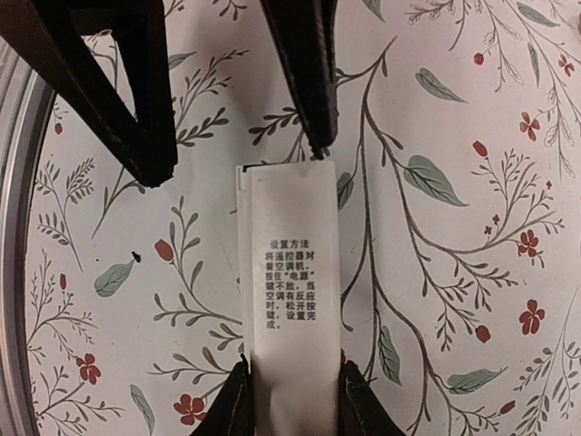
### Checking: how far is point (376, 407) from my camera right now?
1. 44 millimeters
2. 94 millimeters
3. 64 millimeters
3

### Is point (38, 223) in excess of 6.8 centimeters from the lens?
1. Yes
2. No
1

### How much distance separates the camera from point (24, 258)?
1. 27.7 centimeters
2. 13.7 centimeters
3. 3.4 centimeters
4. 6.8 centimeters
2

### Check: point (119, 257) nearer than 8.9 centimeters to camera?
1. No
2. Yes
1

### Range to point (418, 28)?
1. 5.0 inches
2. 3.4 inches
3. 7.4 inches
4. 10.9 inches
1

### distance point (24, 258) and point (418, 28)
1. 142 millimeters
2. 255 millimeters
2

